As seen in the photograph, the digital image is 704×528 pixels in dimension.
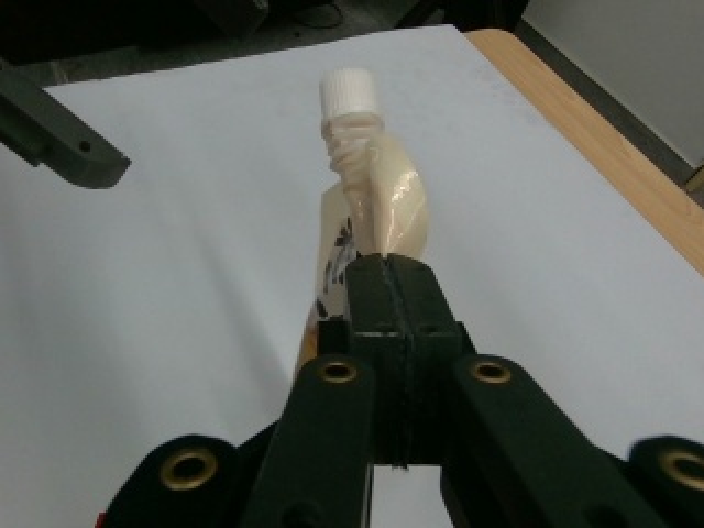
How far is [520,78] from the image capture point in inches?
19.06

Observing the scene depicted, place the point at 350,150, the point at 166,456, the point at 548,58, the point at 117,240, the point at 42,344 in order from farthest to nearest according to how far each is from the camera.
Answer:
the point at 548,58
the point at 117,240
the point at 42,344
the point at 350,150
the point at 166,456

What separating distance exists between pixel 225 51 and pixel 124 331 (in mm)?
1194

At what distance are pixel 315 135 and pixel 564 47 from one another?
142.3cm

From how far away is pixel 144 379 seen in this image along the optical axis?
0.816 feet

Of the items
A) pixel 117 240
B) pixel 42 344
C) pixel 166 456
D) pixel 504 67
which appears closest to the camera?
pixel 166 456

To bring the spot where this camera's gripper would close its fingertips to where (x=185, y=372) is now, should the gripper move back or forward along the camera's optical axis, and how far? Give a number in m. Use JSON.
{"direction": "forward", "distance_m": 0.141}

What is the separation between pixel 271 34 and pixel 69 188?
1231 millimetres

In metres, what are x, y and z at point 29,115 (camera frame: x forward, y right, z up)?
(0.123, -0.085, 0.039)

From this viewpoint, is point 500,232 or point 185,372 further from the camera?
point 500,232

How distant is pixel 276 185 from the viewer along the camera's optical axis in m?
0.337

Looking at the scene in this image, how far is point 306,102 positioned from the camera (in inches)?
15.45

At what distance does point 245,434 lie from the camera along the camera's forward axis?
24.0 centimetres

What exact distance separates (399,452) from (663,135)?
156.0 centimetres

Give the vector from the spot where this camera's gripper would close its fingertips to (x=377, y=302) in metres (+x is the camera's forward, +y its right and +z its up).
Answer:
(-0.025, -0.002, -0.001)

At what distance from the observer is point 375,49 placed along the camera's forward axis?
448 millimetres

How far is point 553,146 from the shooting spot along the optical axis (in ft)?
1.322

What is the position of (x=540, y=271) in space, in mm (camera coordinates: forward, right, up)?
(326, 127, -5)

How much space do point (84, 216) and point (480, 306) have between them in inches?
10.16

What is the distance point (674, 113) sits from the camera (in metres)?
1.282

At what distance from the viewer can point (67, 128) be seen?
0.421ft

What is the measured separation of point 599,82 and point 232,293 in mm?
1507

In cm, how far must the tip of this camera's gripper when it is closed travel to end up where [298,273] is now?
19.0

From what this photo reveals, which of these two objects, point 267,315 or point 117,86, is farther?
point 117,86

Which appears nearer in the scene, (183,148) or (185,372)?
(185,372)

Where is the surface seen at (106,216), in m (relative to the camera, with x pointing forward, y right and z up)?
(0.303, -0.158, 0.030)

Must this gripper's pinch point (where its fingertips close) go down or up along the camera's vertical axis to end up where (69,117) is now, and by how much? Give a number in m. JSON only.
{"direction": "up", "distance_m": 0.047}
